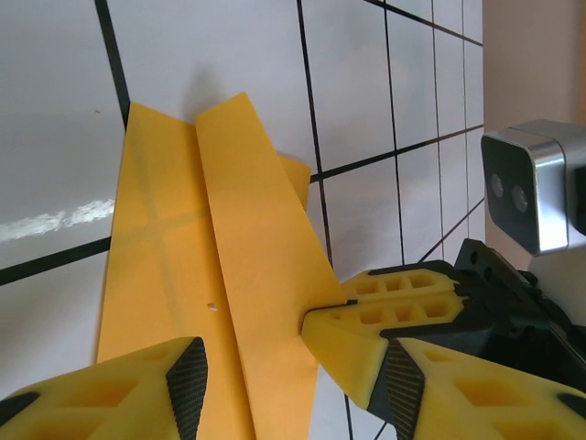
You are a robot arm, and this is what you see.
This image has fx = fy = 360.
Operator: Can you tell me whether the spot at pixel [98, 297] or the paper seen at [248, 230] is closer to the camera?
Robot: spot at pixel [98, 297]
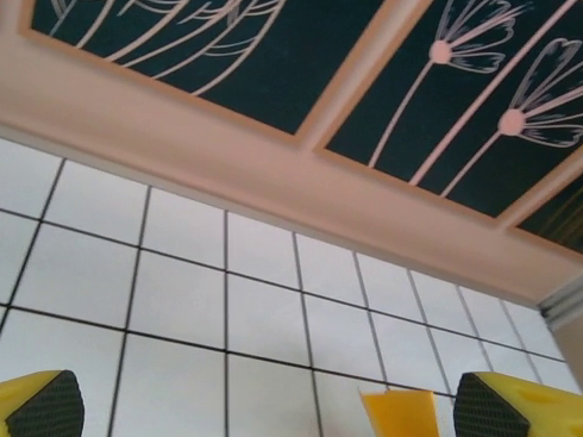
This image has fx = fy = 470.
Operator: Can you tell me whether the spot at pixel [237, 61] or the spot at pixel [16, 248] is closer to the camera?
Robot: spot at pixel [16, 248]
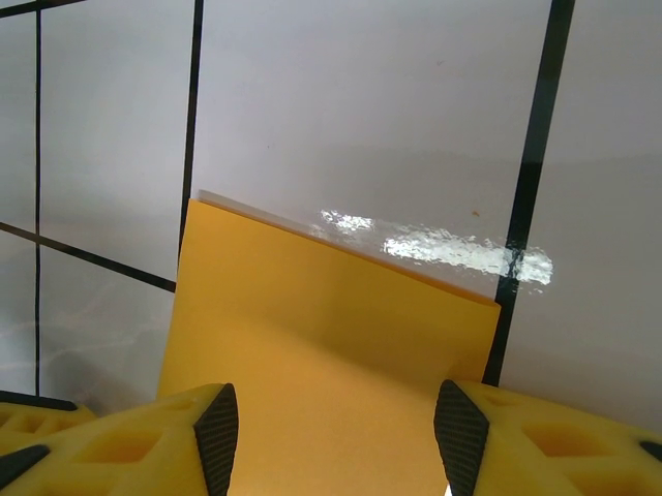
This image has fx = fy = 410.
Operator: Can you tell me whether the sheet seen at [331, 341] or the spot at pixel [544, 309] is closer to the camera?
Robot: spot at pixel [544, 309]
